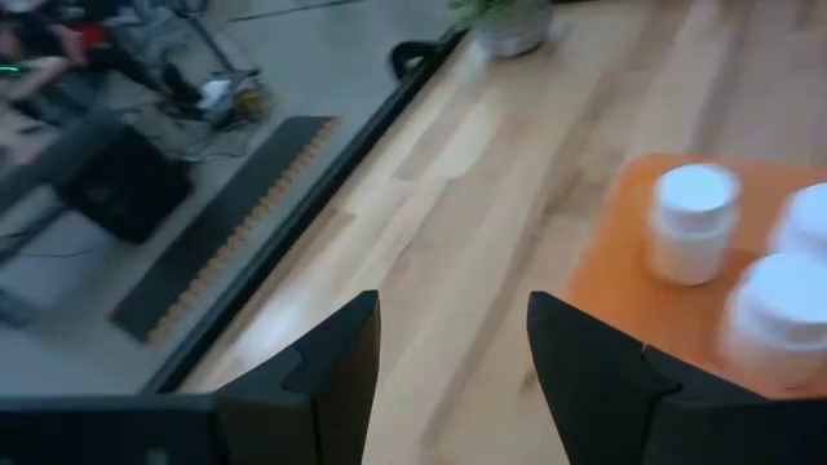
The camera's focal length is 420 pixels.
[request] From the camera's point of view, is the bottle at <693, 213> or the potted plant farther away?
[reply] The potted plant is the farther one.
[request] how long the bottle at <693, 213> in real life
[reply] My estimate is 3.1 inches.
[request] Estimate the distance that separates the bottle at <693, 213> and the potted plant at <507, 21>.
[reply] Looks like 14.0 inches.
